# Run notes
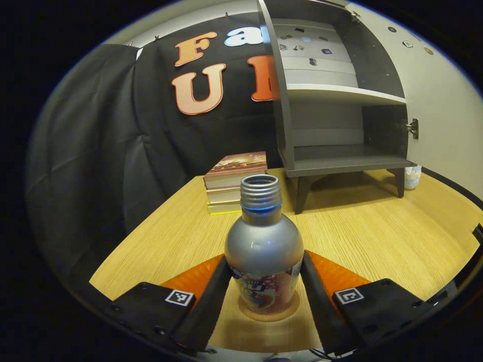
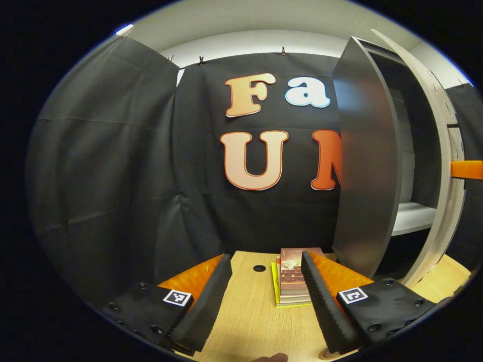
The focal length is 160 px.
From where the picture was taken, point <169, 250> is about 73.0 cm away.
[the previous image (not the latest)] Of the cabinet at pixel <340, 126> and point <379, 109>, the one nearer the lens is point <379, 109>.
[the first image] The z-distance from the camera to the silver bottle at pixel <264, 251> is 9.6 cm.
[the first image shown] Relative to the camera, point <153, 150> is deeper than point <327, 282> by 79.9 cm.
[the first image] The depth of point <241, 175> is 43.7 cm.
